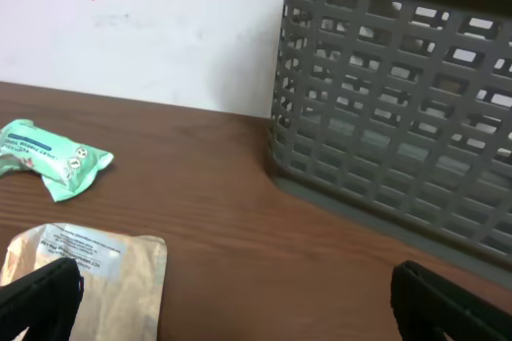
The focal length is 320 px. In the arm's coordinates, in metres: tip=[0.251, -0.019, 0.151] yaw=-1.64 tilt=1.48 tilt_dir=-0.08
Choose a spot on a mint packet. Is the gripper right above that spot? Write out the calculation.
Mint packet: at (41, 159)
Spot straight below the gripper: below the image
Error right in the image ≈ -0.192 m
Error up in the image ≈ 0.233 m
Image right, in the arm's axes = (cos(yaw), sin(yaw)) = (cos(-1.64), sin(-1.64)) = (-0.069, -0.998)
Image up, in the arm's axes = (-sin(yaw), cos(yaw)) = (0.998, -0.069)
Move = error right · image right + error up · image up = -0.192 · (-0.069, -0.998) + 0.233 · (0.998, -0.069) = (0.246, 0.176) m
Target = tip + move = (0.251, -0.019) + (0.246, 0.176) = (0.497, 0.157) m
Length of the move = √(0.246² + 0.176²) = 0.302 m
Lined up (within 0.02 m)? 0.302 ≥ 0.02, so no
